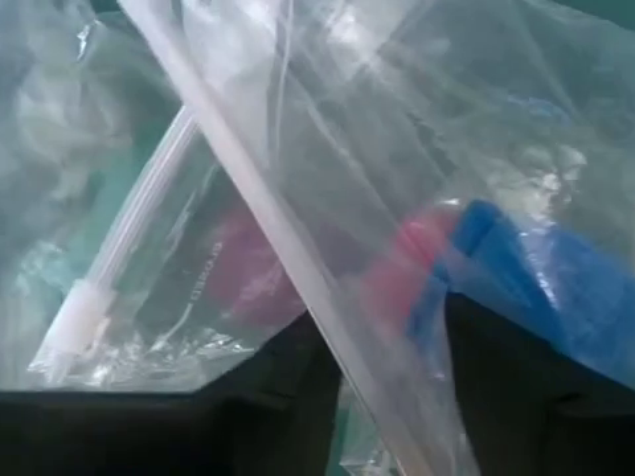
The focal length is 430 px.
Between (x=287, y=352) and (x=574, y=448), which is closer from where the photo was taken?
(x=574, y=448)

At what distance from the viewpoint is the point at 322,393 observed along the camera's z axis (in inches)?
3.12

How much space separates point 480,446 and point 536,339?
0.95 inches

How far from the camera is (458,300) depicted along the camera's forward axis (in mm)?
97

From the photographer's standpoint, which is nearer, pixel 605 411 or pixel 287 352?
pixel 605 411

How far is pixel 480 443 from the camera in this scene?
81 millimetres

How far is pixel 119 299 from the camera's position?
141 millimetres

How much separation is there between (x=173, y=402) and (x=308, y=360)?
0.118 ft

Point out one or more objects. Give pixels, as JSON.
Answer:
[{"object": "blue bandage", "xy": [558, 286]}, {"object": "clear zip bag", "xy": [352, 146]}]

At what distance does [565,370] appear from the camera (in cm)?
6.3

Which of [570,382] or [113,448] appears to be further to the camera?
[570,382]

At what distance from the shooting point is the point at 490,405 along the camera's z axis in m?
0.075

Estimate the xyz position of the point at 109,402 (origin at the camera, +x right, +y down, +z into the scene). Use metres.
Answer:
(-0.018, 0.014, 0.038)

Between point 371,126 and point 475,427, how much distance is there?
0.085m

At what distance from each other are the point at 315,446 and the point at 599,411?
0.153 feet

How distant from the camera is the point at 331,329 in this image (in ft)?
0.293

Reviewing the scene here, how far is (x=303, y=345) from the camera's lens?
0.076 m

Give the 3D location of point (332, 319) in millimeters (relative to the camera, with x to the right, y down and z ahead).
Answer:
(3, 17, 88)
